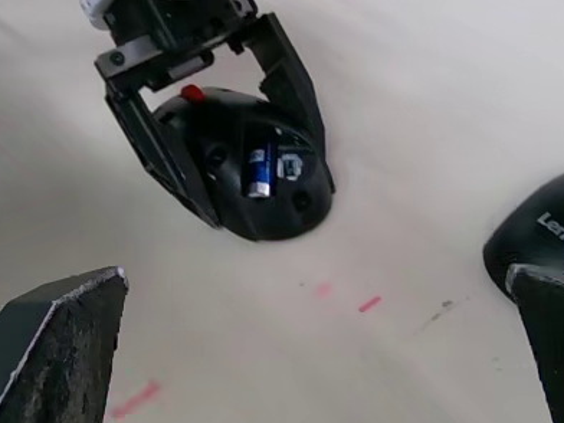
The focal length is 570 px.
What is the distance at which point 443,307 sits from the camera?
8.84 inches

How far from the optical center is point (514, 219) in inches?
9.34

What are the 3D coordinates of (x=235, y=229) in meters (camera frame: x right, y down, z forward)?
(-0.021, 0.008, 0.249)

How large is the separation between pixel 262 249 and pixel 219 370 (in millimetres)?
60

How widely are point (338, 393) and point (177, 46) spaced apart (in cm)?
15.0

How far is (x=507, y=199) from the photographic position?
0.263 meters

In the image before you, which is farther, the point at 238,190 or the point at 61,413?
the point at 238,190

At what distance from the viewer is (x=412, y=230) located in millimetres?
251

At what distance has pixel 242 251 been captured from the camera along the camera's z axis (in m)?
0.244

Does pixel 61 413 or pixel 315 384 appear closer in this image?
pixel 61 413

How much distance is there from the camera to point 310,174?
251 millimetres

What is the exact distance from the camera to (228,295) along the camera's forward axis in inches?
9.01

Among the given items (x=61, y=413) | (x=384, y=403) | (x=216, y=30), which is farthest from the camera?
(x=216, y=30)

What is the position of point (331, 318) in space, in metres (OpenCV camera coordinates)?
(0.019, 0.043, 0.221)

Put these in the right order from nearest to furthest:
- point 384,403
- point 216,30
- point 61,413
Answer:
point 61,413, point 384,403, point 216,30

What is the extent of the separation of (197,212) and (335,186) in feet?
0.222

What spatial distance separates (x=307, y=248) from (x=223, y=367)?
66mm

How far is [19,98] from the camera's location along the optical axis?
325 mm

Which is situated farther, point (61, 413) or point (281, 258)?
point (281, 258)

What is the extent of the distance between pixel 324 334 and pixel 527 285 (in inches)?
4.96

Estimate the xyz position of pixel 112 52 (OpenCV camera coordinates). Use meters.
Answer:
(-0.069, -0.064, 0.228)

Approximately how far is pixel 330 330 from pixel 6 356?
0.167 metres

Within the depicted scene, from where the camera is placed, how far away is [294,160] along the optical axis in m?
0.251
